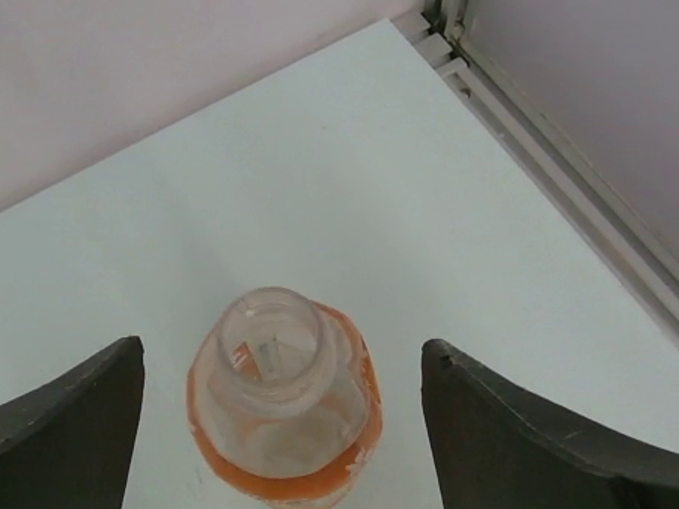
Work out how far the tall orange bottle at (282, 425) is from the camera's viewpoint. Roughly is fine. 16 cm
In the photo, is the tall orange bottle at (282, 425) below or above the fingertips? below
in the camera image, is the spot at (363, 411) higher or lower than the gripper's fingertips lower
